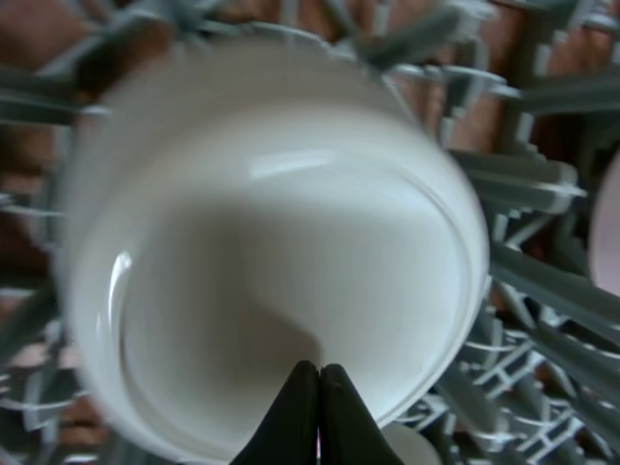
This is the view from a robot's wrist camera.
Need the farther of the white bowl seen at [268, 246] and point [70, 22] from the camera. Point [70, 22] is the more distant one.
